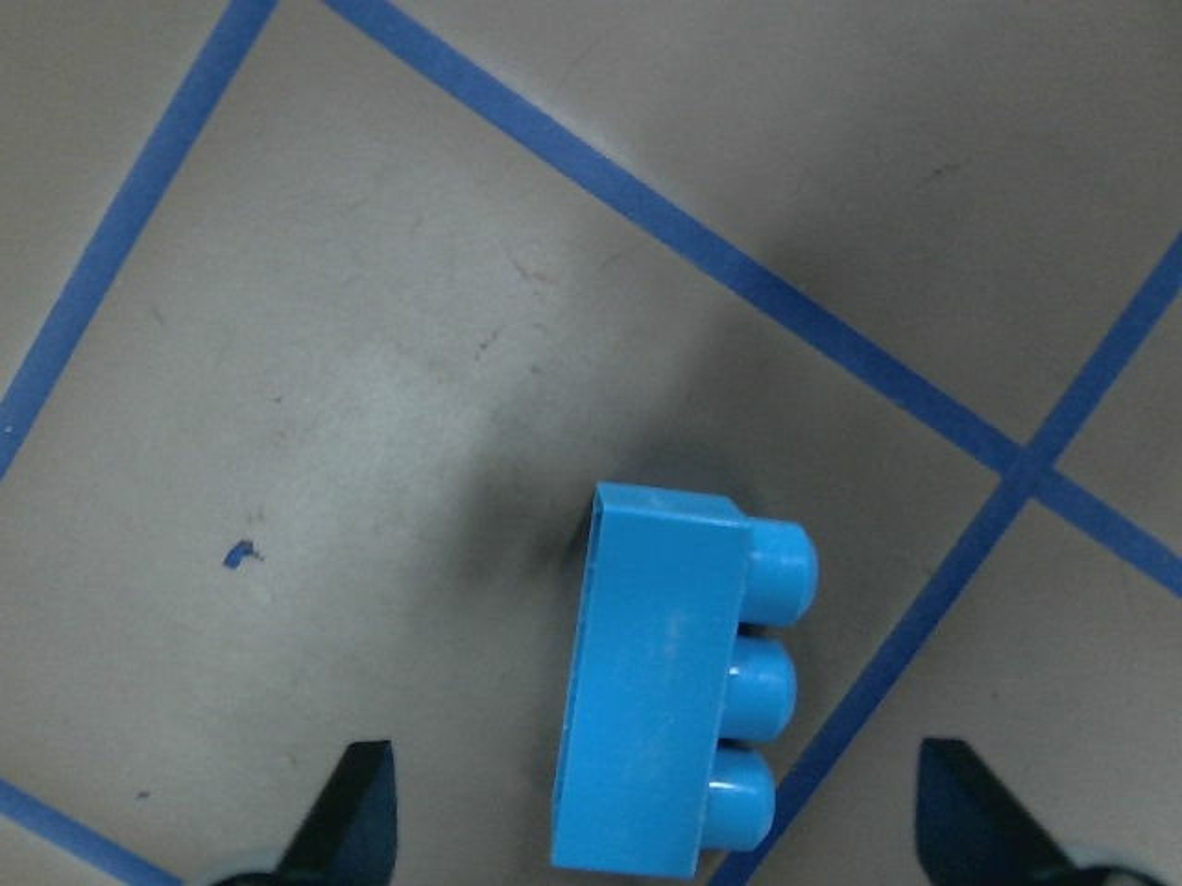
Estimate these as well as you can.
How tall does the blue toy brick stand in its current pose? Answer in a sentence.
Its top is 3.1 cm up.

